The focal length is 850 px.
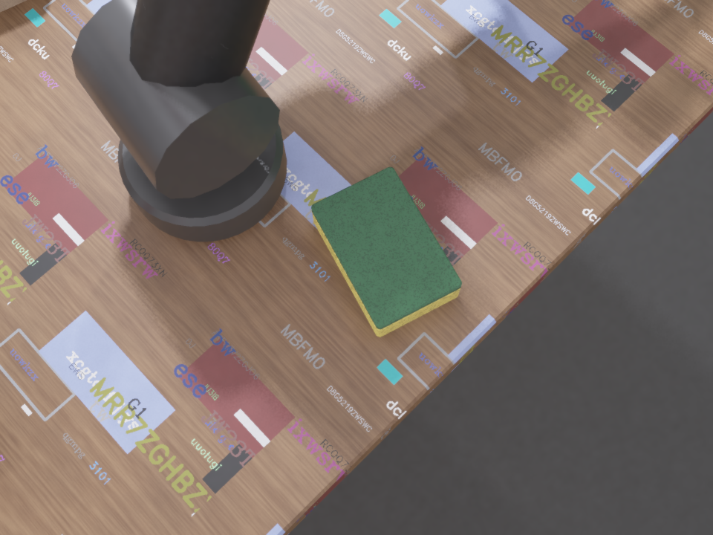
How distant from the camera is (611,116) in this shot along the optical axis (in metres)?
0.577

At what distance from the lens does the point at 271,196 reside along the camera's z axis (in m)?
0.541

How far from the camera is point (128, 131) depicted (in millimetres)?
445

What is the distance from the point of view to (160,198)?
524mm

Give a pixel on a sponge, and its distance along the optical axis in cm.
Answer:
(385, 251), 52.1 cm

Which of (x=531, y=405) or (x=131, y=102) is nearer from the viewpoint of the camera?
(x=131, y=102)

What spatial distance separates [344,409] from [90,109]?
272 mm

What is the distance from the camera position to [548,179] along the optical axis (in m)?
0.562

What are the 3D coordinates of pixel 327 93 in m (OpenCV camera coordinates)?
(-0.020, -0.120, 0.586)

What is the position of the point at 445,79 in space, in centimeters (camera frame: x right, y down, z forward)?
(6.2, -13.0, 58.8)

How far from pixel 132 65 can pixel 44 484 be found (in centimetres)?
25.2

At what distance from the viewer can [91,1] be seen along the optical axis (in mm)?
614

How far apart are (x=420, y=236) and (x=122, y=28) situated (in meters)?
0.209

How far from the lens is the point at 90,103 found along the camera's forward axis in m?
0.586

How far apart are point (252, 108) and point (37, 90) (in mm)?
222

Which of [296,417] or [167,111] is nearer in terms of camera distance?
[167,111]

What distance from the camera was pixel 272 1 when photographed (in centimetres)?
61.1

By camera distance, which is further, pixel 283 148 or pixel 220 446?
pixel 283 148
